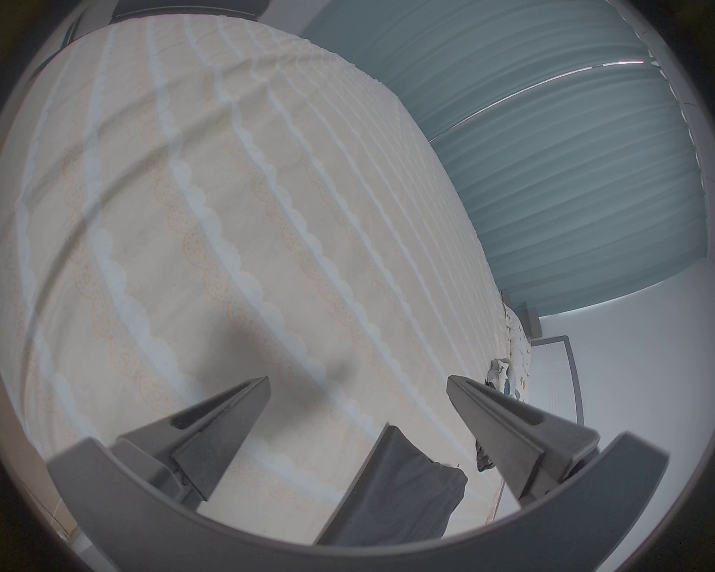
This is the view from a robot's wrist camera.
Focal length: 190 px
<question>Tell me the distance between the camera and the spot at <179, 283>.</question>
<answer>3.9 inches.</answer>
<question>What's the 3D distance the spot at <179, 283> to the spot at <225, 196>?</question>
<answer>3.1 inches.</answer>
<question>Determine whether the spot at <240, 199> is positioned farther from the camera than the spot at <412, 433>. Return a boolean.</question>
<answer>False</answer>
